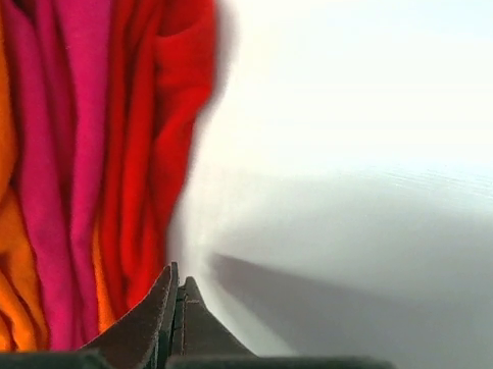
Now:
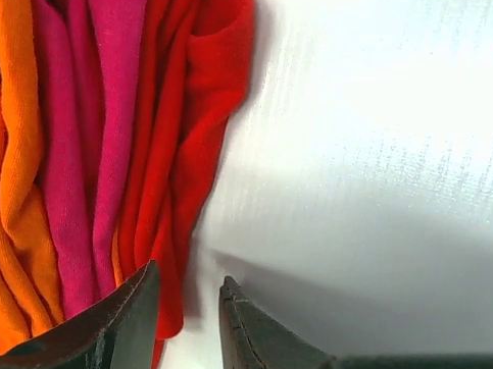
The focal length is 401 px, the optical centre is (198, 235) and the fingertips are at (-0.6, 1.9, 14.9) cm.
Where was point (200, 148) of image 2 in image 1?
[172, 145]
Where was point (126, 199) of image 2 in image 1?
[104, 198]
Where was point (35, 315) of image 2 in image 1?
[15, 318]
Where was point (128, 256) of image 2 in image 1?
[111, 255]
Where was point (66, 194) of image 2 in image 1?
[42, 194]
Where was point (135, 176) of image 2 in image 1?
[111, 175]
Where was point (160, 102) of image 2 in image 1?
[132, 102]
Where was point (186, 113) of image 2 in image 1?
[157, 112]
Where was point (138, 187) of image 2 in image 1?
[114, 185]
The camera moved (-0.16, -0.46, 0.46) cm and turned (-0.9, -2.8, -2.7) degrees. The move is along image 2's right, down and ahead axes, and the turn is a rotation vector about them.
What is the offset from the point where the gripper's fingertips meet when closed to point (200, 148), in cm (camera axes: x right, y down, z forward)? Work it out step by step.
Same point in image 1: (172, 145)
Lens distortion: small
Corrected for the turn = (172, 145) rotated by (0.9, 2.8, 2.7) degrees = (196, 138)
Shift in y = 138 - 148 = -10 px
Pixels from centre = 138 - 235 = -97 px
Depth = (focal length · move down - pixels from centre · move ahead) / shift = (401 · (-0.46) - (-97) · 0.46) / (-10) = (-184.46 - (-44.62)) / (-10) = -139.84 / (-10) = 14.0 cm
Right of the camera = (x - centre x) · depth / focal length = (200 - 198) · 14.0 / 401 = 0.1 cm
Down from the camera = (y - centre y) · depth / focal length = (148 - 235) · 14.0 / 401 = -3.0 cm
From the fingertips = (right, down, depth) - fingertips = (0.1, -3.0, 14.0) - (-0.6, 1.9, 14.9) = (0.7, -4.9, -0.9) cm
Between the fingers? no
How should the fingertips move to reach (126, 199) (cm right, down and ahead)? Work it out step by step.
Same point in image 1: (104, 198)
Lens distortion: small
Corrected for the turn = (104, 198) rotated by (0.9, 2.8, 2.7) degrees = (126, 188)
Shift in y = 188 - 199 = -11 px
Pixels from centre = 188 - 235 = -47 px
Depth = (focal length · move down - pixels from centre · move ahead) / shift = (401 · (-0.46) - (-47) · 0.46) / (-11) = (-184.46 - (-21.62)) / (-11) = -162.84 / (-11) = 14.8 cm
Right of the camera = (x - centre x) · depth / focal length = (126 - 198) · 14.8 / 401 = -2.7 cm
Down from the camera = (y - centre y) · depth / focal length = (199 - 235) · 14.8 / 401 = -1.3 cm
From the fingertips = (right, down, depth) - fingertips = (-2.7, -1.3, 14.8) - (-0.6, 1.9, 14.9) = (-2.1, -3.2, -0.1) cm
Between the fingers? no
